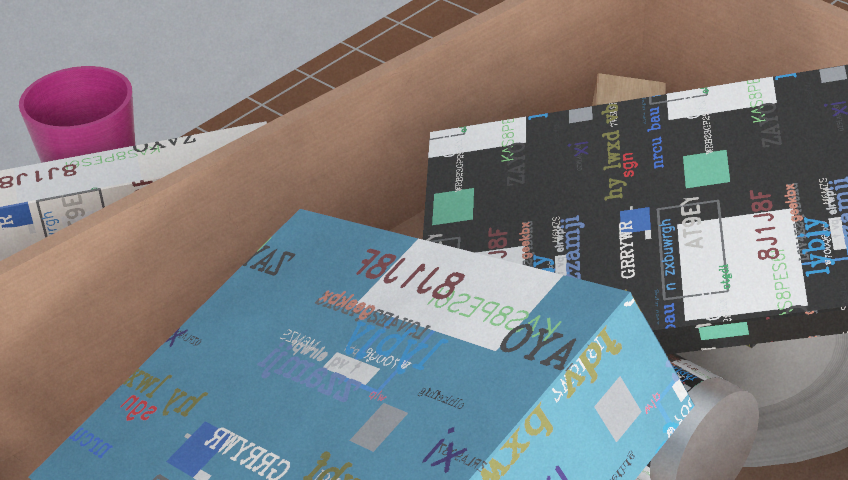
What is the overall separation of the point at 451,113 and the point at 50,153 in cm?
25.0

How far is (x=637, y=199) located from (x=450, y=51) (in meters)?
0.195

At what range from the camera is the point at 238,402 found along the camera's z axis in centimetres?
56.6

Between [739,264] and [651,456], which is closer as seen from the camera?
[651,456]

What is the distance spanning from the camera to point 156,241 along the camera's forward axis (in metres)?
0.776

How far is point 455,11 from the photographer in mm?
1125

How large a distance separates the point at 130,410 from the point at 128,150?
0.288 metres

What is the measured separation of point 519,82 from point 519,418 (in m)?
0.490

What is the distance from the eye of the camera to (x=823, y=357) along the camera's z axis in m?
0.808

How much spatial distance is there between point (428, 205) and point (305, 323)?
0.642 feet

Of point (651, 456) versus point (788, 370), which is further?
point (788, 370)

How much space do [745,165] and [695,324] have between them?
0.101 metres

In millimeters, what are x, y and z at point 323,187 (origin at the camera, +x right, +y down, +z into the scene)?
(-60, -31, 850)

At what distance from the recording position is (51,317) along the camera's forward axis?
0.749m

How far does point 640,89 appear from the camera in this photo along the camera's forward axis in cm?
91.8

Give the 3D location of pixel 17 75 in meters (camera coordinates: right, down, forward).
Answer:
(-0.626, -0.253, 2.196)

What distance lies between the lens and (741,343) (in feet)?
2.220

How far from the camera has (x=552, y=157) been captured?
765 mm

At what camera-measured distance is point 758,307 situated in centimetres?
66.6

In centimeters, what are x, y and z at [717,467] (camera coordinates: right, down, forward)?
(14.1, 10.9, 68.3)

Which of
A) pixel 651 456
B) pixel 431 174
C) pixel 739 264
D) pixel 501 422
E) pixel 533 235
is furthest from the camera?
pixel 431 174

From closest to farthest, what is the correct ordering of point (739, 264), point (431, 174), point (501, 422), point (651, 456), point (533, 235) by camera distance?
point (501, 422) → point (651, 456) → point (739, 264) → point (533, 235) → point (431, 174)

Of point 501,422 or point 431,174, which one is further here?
point 431,174
